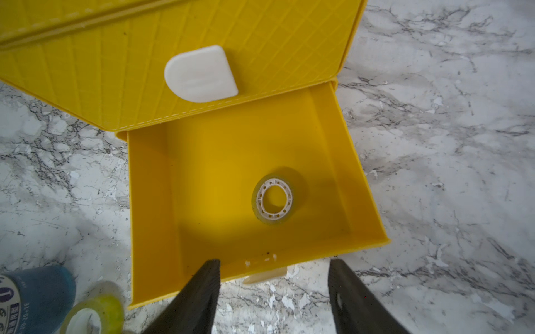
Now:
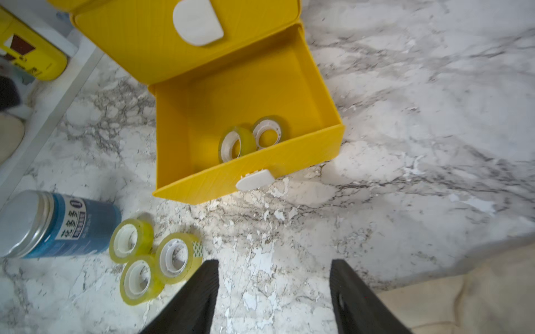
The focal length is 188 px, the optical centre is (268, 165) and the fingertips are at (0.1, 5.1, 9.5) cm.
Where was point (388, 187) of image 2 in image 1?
[410, 279]
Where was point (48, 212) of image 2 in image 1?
out of view
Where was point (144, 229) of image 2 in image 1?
[111, 315]
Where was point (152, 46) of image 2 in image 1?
[125, 95]
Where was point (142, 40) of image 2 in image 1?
[109, 89]
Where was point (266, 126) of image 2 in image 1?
[273, 184]
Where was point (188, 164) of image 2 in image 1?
[170, 224]
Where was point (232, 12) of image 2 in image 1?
[255, 66]
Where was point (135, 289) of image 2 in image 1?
out of view
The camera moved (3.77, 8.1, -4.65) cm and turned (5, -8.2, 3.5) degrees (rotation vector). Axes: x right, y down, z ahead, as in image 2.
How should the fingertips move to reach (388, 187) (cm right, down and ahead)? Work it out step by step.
Same point in image 1: (410, 279)
Lens distortion: small
Corrected for the turn = (410, 279) rotated by (-5, 8.2, -3.5) degrees = (479, 310)
Shift in y = 310 − 187 = 123 px
Pixels from centre = 310 − 165 = 145 px
Depth = (focal length × move down − pixels from centre × move ahead) ÷ shift = (188 × 8.1 − 145 × (-4.65)) ÷ 123 = (1522.8 − (-674.25)) ÷ 123 = 2197.05 ÷ 123 = 17.9 cm
Right of the camera ≈ 11.4 cm
Down from the camera ≈ 1.9 cm
Offset = (right, down, depth) − fingertips = (11.4, 1.9, 17.9) − (0.1, 5.1, 9.5) = (11.3, -3.2, 8.4) cm
Between the fingers? no
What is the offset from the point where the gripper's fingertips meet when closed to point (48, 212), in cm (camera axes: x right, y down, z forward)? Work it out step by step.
Same point in image 1: out of view, so can't triangulate
Depth ≈ 19.0 cm
Right of the camera ≈ -22.4 cm
Down from the camera ≈ 4.5 cm
Offset = (right, down, depth) − fingertips = (-22.4, 4.5, 19.0) − (0.1, 5.1, 9.5) = (-22.5, -0.6, 9.5) cm
Between the fingers? no
